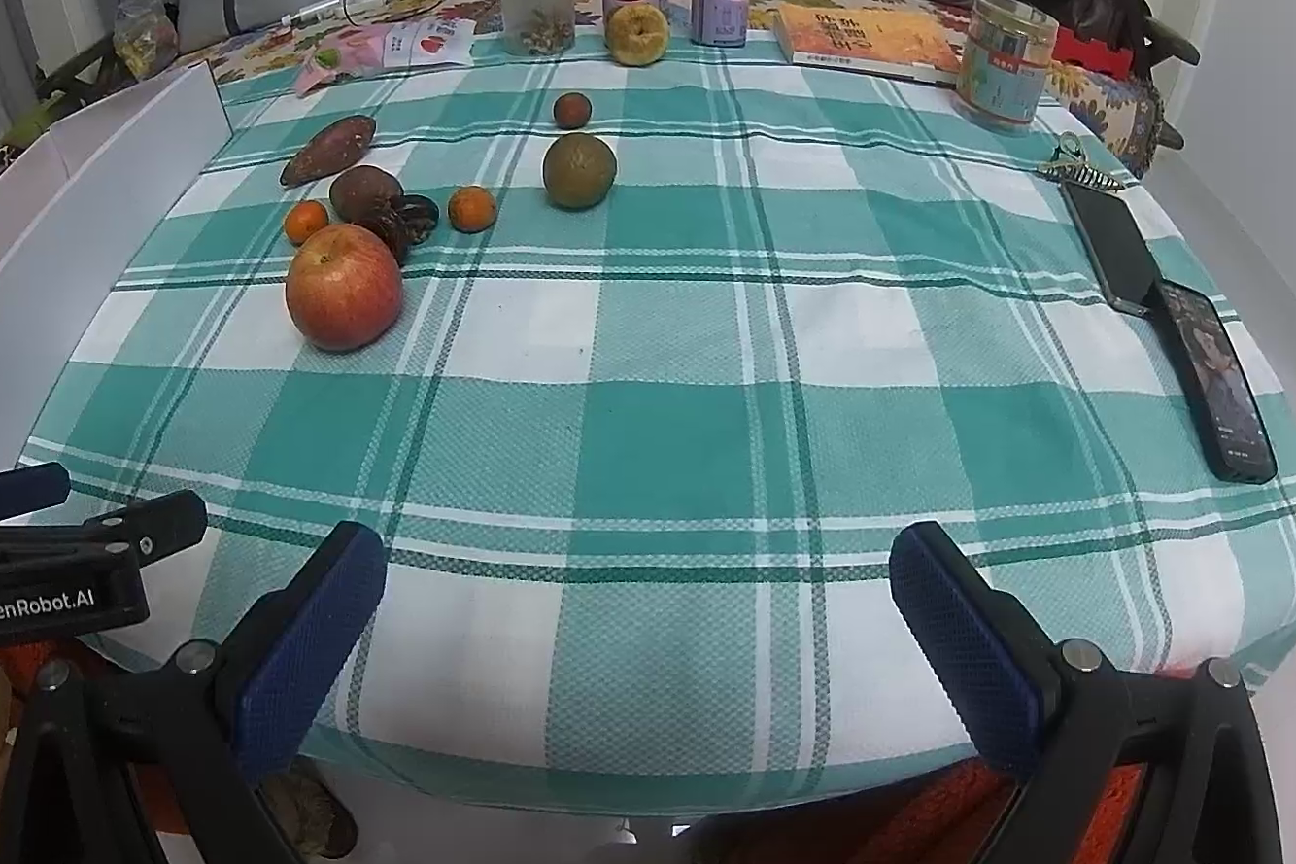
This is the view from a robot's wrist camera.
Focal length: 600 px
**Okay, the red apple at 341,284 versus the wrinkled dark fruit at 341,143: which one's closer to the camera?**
The red apple

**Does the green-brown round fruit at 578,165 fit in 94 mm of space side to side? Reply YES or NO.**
YES

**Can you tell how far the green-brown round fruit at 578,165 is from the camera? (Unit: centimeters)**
Around 36.1 cm

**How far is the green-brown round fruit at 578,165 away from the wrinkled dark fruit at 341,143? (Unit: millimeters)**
Around 224 mm

